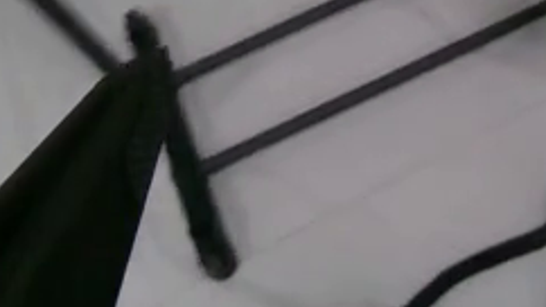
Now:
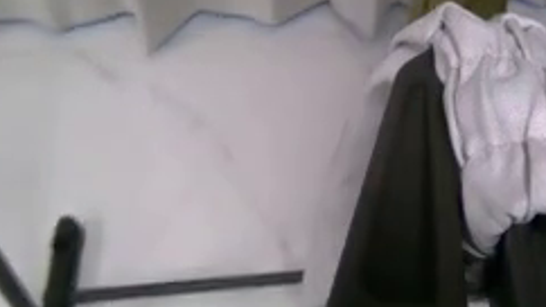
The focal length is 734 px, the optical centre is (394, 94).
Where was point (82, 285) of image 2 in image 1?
[177, 67]
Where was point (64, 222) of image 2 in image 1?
[130, 18]
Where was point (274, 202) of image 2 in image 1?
out of view
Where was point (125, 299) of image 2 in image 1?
[227, 63]
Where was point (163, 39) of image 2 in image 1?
out of view
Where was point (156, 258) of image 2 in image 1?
[241, 19]
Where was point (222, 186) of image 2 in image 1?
out of view
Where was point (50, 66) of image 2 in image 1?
out of view
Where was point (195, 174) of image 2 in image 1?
out of view
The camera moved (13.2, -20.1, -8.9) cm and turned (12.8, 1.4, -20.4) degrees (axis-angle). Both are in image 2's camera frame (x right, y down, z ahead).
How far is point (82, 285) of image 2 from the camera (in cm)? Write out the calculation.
In image 1: (177, 67)
Lens distortion: small
Without the rotation = (177, 67) rotated by (-12.8, -1.4, 20.4) degrees = (151, 150)
Shift in y = 150 - 285 = -135 px
Pixels from centre = 150 - 94 = 56 px
Depth = (focal length · move down - pixels from centre · move ahead) / shift = (734 · (-20.1) - 56 · (-8.9)) / (-135) = (-14753.4 - (-498.4)) / (-135) = -14255 / (-135) = 105.6 cm
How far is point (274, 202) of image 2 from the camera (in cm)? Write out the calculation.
In image 1: out of view, so can't triangulate
Depth by eye ≈ 118.4 cm
